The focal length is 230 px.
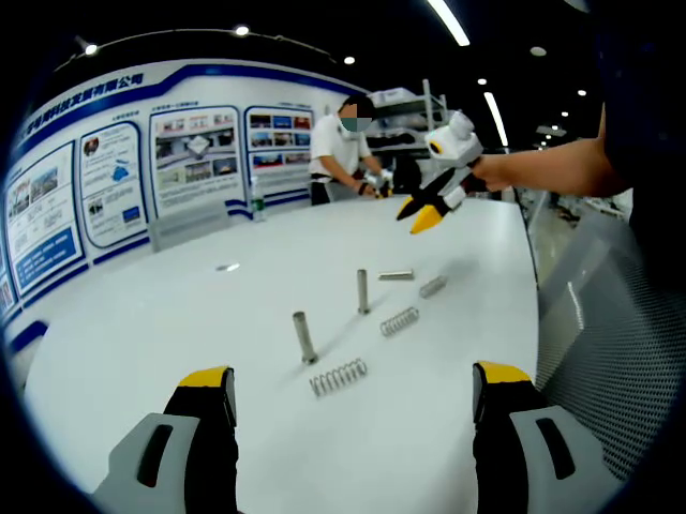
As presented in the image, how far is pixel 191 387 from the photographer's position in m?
0.07

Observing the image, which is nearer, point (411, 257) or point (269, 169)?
point (411, 257)

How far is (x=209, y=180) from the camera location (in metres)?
1.75

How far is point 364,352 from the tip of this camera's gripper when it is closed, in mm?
113

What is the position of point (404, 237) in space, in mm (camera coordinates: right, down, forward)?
(148, -70, 599)

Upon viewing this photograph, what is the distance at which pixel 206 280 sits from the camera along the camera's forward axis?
426 millimetres

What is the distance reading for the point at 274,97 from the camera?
196.5cm

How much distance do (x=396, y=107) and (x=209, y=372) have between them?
288.1 cm

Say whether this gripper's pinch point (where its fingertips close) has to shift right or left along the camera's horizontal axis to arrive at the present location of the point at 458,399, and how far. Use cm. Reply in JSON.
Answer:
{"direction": "right", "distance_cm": 8.8}

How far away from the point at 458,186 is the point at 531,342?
8.81 inches

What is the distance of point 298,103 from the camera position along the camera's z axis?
2211 mm

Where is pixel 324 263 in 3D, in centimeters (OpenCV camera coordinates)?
(-5.2, 0.2, 46.3)

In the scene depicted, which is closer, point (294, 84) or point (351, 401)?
point (351, 401)

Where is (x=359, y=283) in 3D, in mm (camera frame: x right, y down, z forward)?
(12, 24, 270)

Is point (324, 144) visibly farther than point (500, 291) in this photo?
Yes

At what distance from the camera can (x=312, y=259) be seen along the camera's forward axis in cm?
48.9

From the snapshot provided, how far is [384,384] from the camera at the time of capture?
7.11 inches

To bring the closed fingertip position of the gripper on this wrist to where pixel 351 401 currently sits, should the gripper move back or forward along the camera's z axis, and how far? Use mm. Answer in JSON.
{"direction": "forward", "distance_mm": 52}

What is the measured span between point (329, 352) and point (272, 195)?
2.42 meters

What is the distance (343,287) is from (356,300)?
45mm

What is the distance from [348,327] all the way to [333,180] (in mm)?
1413

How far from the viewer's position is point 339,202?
1425mm

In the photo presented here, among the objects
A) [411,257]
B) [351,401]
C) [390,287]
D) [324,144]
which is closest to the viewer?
[351,401]

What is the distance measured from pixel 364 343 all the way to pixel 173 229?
1.02m

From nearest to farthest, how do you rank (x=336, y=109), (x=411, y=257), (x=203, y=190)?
(x=411, y=257)
(x=203, y=190)
(x=336, y=109)

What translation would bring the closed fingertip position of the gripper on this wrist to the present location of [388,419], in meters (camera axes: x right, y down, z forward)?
(0.027, 0.064, 0.031)

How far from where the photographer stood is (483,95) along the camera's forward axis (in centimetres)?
320.1
